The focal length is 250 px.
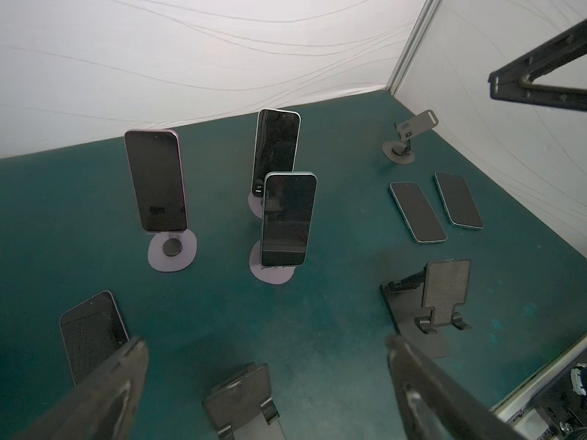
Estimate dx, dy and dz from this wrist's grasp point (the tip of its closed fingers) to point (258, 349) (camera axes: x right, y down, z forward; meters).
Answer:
(-0.043, 0.129, 0.266)

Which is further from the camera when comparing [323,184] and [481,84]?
[481,84]

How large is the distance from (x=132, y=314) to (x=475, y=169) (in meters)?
0.819

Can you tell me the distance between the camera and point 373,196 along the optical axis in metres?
0.572

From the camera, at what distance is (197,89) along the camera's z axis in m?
0.559

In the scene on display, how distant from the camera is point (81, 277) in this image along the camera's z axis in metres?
0.362

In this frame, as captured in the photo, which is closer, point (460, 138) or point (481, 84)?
point (481, 84)

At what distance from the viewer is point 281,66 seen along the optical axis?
2.060ft

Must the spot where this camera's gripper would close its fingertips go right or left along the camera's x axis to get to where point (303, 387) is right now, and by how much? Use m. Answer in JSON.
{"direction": "right", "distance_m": 0.022}

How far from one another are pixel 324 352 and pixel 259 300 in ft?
0.393

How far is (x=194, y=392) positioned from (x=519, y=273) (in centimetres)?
60.7

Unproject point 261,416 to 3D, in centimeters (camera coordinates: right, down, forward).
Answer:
(-4.3, 22.9, 31.2)

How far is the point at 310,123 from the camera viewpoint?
0.685m

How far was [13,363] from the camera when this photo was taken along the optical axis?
0.956ft

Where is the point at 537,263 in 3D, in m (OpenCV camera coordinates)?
(0.475, 0.079, 0.547)

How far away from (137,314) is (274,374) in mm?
219

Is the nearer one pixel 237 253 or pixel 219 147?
pixel 237 253

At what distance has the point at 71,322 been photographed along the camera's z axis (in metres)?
0.324

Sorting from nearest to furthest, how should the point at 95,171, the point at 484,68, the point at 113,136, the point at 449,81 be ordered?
the point at 95,171, the point at 113,136, the point at 484,68, the point at 449,81

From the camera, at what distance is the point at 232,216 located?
47.5 cm

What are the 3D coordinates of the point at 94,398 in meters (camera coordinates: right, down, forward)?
(-0.054, 0.046, 0.063)

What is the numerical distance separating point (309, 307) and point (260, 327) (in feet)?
0.277

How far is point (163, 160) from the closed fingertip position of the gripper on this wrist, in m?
0.310

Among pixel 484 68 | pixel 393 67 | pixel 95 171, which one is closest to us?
pixel 95 171

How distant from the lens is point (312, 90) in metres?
0.733

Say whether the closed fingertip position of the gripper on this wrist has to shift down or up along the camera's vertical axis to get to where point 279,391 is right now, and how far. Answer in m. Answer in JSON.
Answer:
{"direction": "down", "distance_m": 0.170}

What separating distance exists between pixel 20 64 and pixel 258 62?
0.457m
